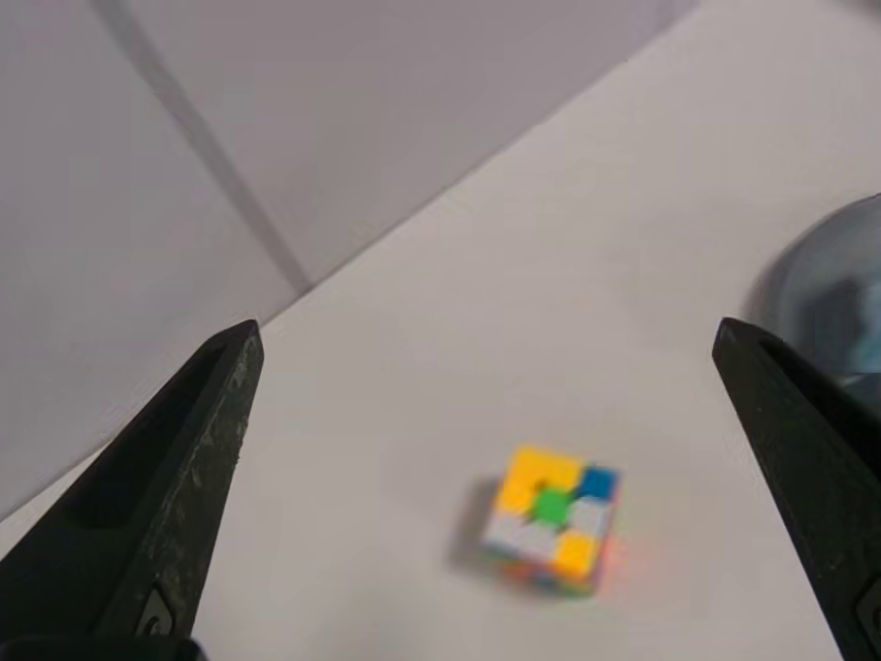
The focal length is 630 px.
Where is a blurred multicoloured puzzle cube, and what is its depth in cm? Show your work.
Pixel: (553, 518)
Endpoints: (494, 498), (608, 536)
Size in pixels = sqrt((608 - 494)**2 + (536 - 498)**2) = 120 px
Actual size ~ 5.9 cm
Distance = focal length * actual size / size in pixels = 630 * 5.9 / 120 = 31.0 cm
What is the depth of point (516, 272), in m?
0.471
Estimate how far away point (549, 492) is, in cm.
32.2
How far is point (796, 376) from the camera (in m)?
0.101
